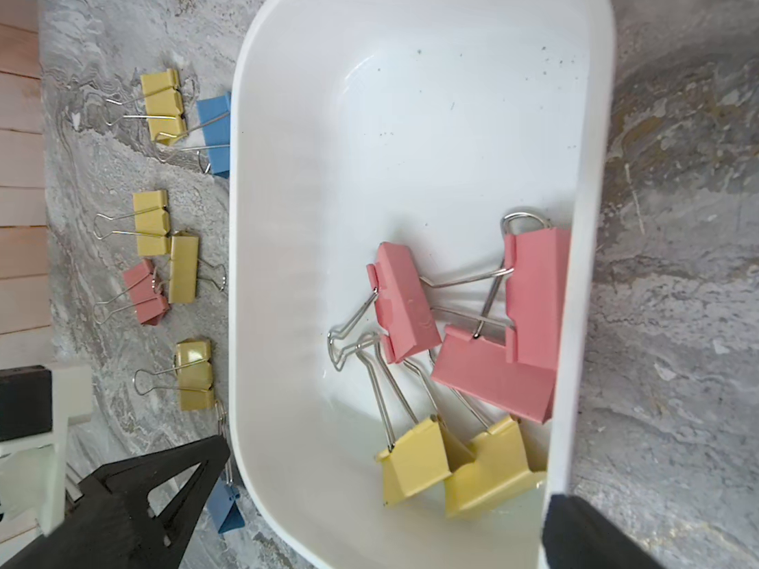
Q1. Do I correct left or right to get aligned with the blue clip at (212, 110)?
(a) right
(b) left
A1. (b)

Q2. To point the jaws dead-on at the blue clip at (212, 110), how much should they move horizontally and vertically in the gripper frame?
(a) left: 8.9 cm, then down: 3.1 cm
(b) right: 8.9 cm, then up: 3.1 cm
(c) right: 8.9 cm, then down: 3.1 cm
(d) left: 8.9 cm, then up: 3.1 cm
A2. (d)

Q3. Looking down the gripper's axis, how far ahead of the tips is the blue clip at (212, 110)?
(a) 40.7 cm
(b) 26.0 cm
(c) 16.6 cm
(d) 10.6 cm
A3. (b)

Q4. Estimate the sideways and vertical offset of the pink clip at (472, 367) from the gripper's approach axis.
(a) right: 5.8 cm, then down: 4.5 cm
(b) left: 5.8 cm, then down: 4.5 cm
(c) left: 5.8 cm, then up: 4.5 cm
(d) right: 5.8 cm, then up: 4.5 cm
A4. (a)

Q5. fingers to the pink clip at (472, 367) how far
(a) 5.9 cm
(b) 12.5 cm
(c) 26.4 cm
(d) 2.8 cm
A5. (b)

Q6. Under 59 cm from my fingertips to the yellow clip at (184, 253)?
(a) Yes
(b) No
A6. (a)

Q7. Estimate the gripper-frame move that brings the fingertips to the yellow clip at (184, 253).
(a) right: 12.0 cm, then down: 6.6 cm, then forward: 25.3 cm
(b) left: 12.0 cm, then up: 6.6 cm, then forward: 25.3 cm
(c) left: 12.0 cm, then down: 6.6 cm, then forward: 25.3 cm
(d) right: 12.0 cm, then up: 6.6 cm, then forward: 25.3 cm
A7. (c)

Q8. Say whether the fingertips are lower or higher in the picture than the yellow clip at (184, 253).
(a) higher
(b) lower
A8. (b)

